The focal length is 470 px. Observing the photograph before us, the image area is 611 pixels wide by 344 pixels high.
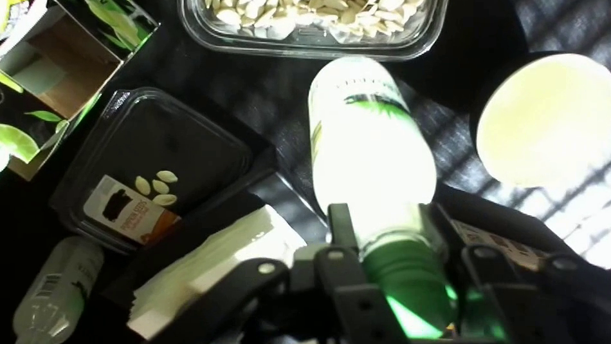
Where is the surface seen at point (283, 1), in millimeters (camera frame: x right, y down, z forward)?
(-16, -126, 350)

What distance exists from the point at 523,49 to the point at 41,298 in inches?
18.64

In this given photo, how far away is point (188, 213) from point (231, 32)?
200 millimetres

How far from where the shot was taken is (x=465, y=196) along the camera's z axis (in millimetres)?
497

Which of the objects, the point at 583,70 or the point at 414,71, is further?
the point at 414,71

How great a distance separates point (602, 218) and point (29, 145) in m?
0.556

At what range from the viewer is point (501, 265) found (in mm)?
122

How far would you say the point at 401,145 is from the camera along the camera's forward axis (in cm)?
18.9

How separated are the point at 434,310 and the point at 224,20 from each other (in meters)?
0.275

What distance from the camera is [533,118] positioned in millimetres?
382

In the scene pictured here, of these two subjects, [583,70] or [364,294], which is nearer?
[364,294]

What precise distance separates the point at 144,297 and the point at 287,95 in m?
0.237

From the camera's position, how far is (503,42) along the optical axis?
41.8cm

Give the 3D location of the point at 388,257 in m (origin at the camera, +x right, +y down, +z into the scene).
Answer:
(0.025, 0.025, 0.140)

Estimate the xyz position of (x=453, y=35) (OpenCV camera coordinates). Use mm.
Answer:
(128, -118, 412)

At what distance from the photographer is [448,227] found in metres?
0.146

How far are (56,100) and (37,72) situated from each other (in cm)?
2.3

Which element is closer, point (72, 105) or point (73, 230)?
point (72, 105)

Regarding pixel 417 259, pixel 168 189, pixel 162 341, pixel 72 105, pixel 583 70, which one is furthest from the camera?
pixel 168 189

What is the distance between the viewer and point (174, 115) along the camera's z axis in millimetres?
421

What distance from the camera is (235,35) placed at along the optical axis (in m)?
0.336

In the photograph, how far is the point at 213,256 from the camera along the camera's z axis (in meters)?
0.424

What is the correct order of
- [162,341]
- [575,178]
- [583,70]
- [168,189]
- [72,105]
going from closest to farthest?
[162,341] < [72,105] < [583,70] < [168,189] < [575,178]
